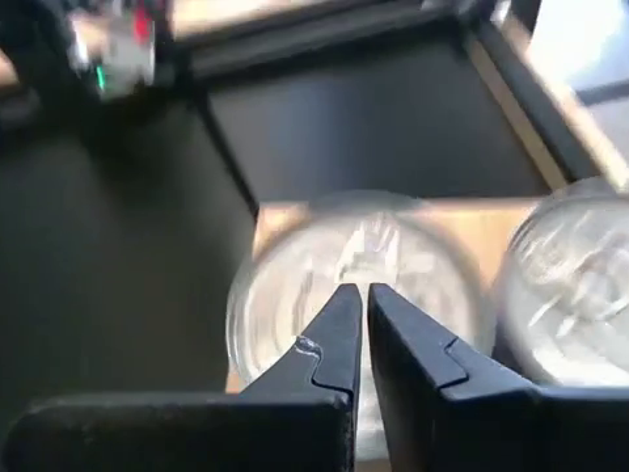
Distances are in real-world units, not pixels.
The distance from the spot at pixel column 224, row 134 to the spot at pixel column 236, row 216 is 9 cm.
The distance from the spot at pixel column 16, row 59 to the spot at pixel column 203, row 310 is 28 cm.
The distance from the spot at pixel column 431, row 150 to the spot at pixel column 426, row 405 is 28 cm.
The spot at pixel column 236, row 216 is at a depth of 32 cm.
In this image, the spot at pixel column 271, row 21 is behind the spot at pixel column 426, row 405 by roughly 38 cm.
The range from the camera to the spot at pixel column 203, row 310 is 28 cm.
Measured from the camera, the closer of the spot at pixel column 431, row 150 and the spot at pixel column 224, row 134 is the spot at pixel column 431, row 150.
